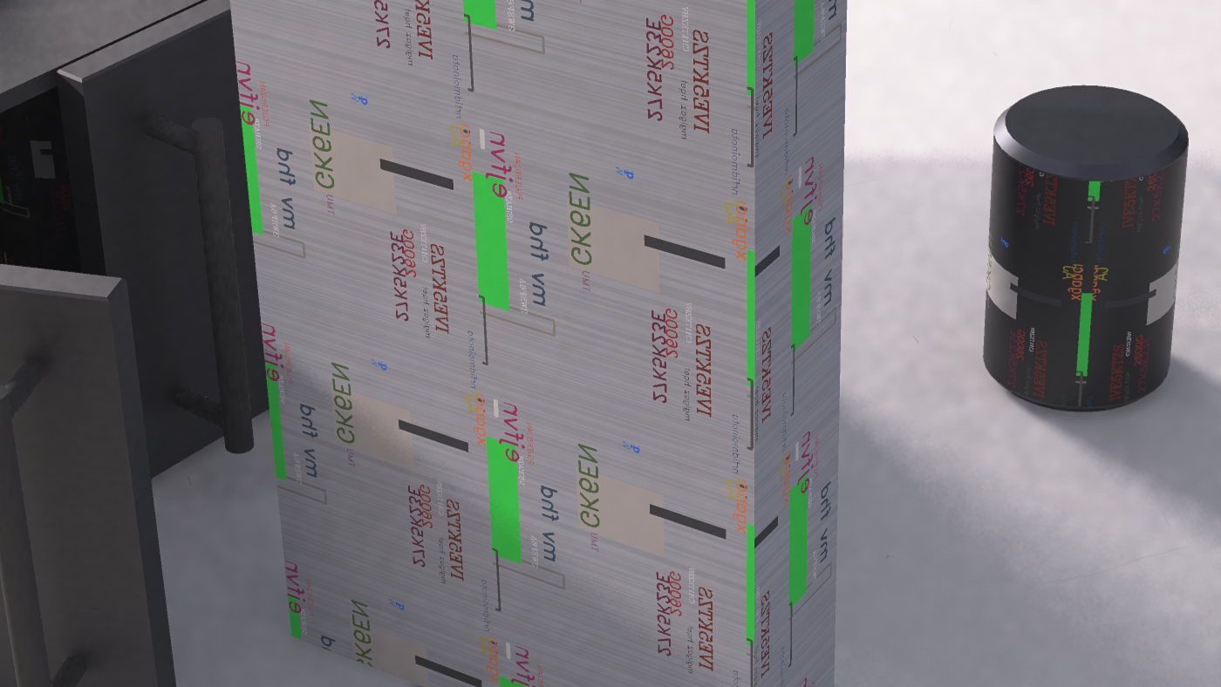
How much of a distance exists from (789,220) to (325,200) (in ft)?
0.528

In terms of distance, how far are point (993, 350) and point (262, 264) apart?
336 millimetres

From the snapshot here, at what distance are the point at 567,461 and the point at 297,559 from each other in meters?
0.140

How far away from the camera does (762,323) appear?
901 millimetres

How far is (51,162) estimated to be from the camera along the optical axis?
3.887ft

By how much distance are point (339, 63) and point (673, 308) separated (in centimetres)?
13.1

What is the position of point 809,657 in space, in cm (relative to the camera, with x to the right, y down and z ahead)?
(6.5, 10.3, 100.0)

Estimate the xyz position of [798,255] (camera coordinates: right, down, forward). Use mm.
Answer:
(56, -26, 910)

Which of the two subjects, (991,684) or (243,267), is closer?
(991,684)

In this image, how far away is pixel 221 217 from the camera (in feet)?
3.597

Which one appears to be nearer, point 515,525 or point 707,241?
point 707,241

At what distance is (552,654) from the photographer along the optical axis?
101.2 cm

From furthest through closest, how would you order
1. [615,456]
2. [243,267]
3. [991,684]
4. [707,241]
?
[243,267], [991,684], [615,456], [707,241]

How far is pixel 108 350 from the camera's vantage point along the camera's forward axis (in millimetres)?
950

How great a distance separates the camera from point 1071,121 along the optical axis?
1169 millimetres

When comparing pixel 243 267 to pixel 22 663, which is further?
pixel 243 267

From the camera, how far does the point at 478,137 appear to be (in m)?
0.923

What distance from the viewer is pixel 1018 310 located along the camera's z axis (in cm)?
118.2

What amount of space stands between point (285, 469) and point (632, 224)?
0.647ft

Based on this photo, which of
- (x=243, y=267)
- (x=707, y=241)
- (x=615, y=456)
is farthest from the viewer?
(x=243, y=267)

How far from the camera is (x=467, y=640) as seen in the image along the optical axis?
1.032m

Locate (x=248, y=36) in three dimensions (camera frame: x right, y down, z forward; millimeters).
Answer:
(-114, -96, 956)

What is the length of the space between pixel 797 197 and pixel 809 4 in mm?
60
